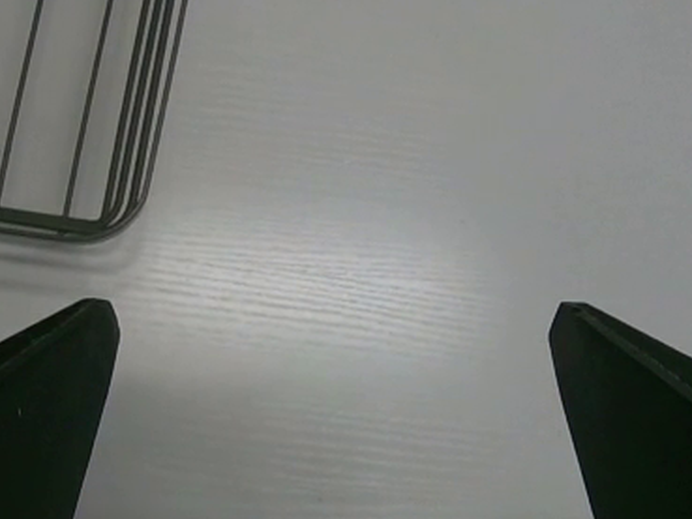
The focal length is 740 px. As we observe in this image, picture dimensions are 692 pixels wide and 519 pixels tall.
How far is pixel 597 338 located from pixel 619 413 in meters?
0.015

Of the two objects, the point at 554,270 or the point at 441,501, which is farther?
the point at 554,270

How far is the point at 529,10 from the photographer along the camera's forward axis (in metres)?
0.419

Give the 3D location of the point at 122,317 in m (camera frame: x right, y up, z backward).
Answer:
(-0.104, -0.027, -0.343)

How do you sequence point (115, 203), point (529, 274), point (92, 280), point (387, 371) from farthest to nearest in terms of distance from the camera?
point (529, 274), point (387, 371), point (92, 280), point (115, 203)

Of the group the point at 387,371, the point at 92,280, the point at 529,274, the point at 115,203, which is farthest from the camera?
the point at 529,274

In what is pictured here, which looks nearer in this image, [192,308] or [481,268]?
[192,308]

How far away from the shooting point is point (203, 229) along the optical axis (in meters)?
0.357

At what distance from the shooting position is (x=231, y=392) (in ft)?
1.159

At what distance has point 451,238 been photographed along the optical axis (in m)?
0.391

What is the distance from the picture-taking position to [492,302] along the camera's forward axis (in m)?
0.393

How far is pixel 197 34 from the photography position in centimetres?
36.6

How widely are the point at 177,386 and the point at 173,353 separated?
0.016 metres

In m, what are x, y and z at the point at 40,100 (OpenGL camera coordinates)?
(-0.145, 0.075, -0.342)

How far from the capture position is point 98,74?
1.151ft

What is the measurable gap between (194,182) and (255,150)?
0.035 m

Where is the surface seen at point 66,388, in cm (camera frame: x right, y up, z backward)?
(-4.8, -2.2, -12.6)

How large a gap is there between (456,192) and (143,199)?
6.43 inches

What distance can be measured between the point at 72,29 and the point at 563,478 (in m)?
0.338

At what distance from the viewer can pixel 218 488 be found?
0.347 meters

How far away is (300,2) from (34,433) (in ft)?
1.036

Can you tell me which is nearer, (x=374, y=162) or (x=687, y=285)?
(x=374, y=162)

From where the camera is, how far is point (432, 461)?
0.375 meters
